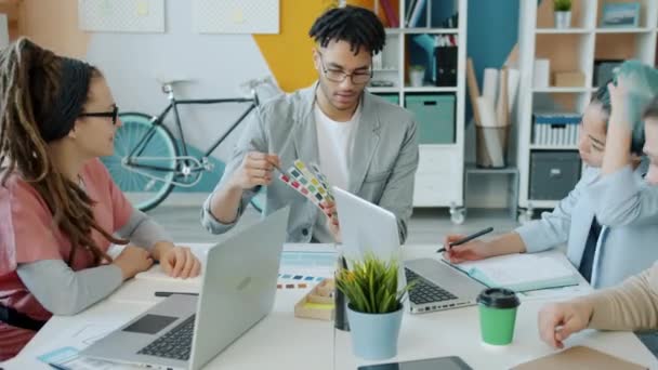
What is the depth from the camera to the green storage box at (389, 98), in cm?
441.8
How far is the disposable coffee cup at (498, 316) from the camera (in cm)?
126.7
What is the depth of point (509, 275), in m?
1.642
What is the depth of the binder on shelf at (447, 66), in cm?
428.9
